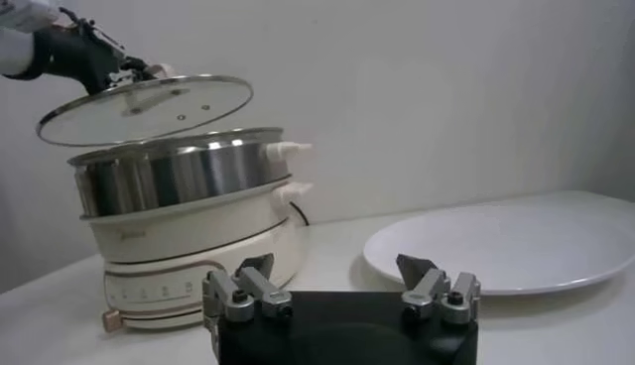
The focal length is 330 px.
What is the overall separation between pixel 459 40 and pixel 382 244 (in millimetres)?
486

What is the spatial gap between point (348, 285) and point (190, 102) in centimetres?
32.2

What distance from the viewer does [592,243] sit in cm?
38.8

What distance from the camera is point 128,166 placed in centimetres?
35.4

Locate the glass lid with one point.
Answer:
(147, 107)

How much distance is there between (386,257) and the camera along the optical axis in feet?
1.48

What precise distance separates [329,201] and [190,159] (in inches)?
18.34

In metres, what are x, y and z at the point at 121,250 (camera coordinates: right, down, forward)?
(-0.230, 0.074, 0.376)

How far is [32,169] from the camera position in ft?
2.96

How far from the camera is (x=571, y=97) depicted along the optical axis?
68.4 cm

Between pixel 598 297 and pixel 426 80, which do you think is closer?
pixel 598 297

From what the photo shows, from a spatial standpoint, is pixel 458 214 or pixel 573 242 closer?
pixel 573 242

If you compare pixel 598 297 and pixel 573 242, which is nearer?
pixel 598 297

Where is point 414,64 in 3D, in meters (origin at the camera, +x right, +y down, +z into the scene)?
(0.203, -0.264, 0.714)

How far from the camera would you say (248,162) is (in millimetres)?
403

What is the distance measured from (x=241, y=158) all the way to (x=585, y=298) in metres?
0.38

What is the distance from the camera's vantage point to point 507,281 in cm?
35.5

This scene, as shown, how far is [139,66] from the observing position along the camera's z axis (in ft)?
1.52
